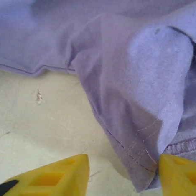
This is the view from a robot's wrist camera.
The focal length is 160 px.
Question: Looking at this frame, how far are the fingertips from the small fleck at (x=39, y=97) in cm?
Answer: 8.3 centimetres

